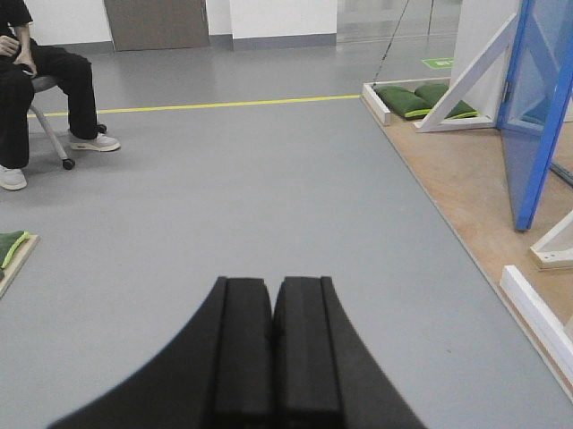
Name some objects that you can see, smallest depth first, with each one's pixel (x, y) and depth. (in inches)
- white wooden frame: [543, 325]; 44.7 in
- white wooden frame: [554, 250]; 55.4 in
- white wooden frame: [24, 249]; 63.3 in
- blue door: [533, 109]; 67.7 in
- gray chair: [40, 83]; 82.2 in
- white wooden frame: [436, 121]; 91.0 in
- white shoe: [102, 143]; 93.0 in
- green sandbag: [408, 105]; 97.5 in
- white wooden frame: [380, 111]; 98.0 in
- green sandbag: [431, 94]; 102.8 in

